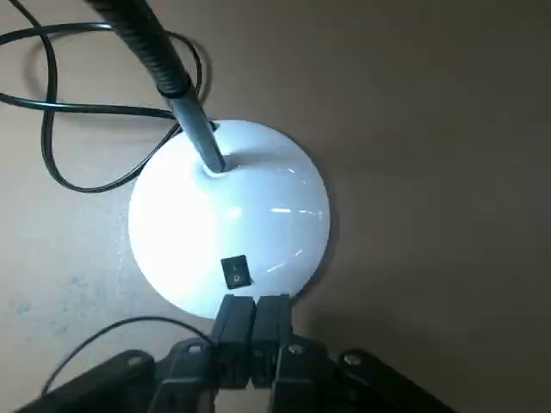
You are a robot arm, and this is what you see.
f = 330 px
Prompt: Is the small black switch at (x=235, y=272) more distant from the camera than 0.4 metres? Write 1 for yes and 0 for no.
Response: 0

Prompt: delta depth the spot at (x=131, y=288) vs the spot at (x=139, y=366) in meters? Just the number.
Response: 0.142

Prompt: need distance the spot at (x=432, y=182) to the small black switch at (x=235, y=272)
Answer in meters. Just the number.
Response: 0.158

